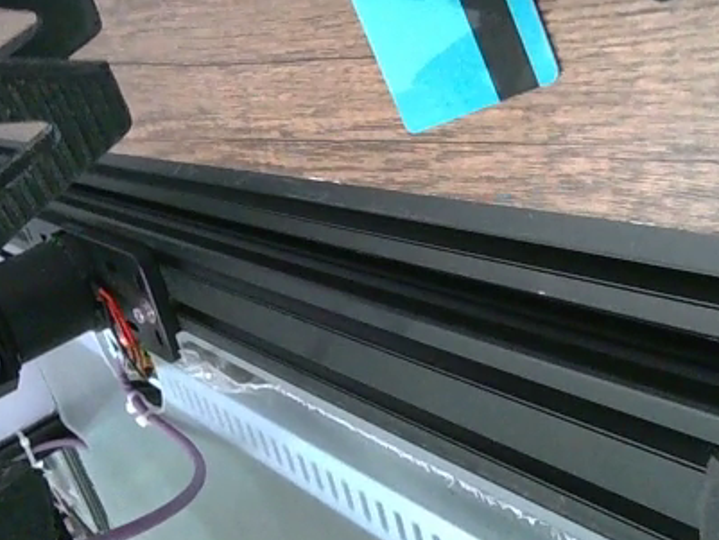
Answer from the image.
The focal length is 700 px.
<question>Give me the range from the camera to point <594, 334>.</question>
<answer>19 cm, roughly.</answer>
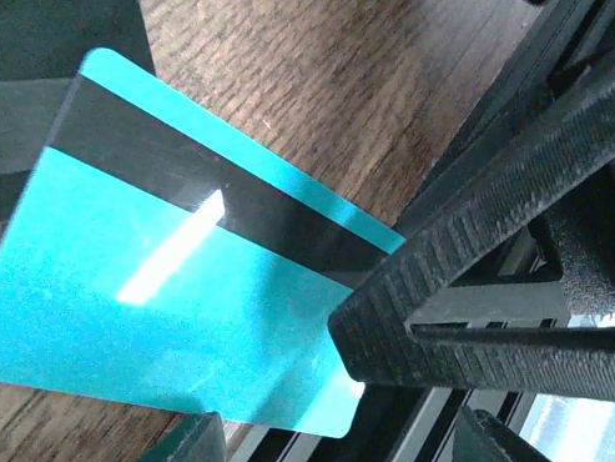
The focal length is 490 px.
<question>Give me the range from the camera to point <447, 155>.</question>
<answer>14 cm, roughly.</answer>
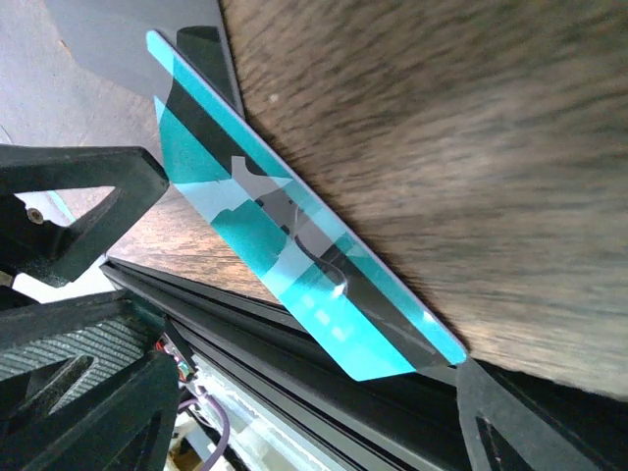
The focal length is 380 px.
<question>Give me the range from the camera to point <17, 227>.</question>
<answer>13 cm, roughly.</answer>
